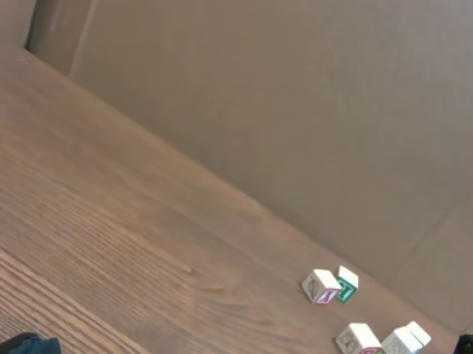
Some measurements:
Can the hand, opened 3 inches, get around the numbered block near (319, 285)? Answer: yep
